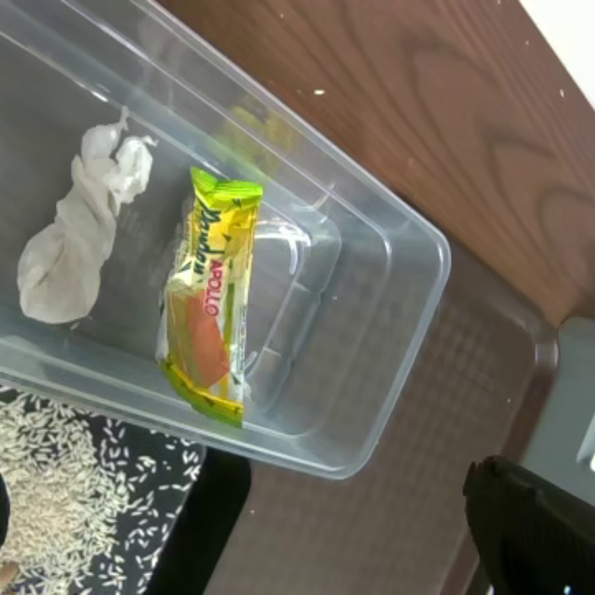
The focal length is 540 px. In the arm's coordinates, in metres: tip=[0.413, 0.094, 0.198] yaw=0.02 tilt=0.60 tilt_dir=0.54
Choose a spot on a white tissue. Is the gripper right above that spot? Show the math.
White tissue: pixel (65, 257)
Going straight down, the gripper lands at: (32, 313)
Error right in the image ≈ 0.016 m
Error up in the image ≈ 0.026 m
Image right, in the arm's axes = (cos(yaw), sin(yaw)) = (cos(0.02), sin(0.02)) = (1.000, 0.020)
Image up, in the arm's axes = (-sin(yaw), cos(yaw)) = (-0.020, 1.000)
Move = error right * image right + error up * image up = 0.016 * (1.000, 0.020) + 0.026 * (-0.020, 1.000) = (0.015, 0.026) m
New position = tip + move = (0.413, 0.094) + (0.015, 0.026) = (0.428, 0.120) m
Distance to move = sqrt(0.015^2 + 0.026^2) = 0.030 m
Lined up (within 0.02 m)? 0.030 >= 0.02, so no
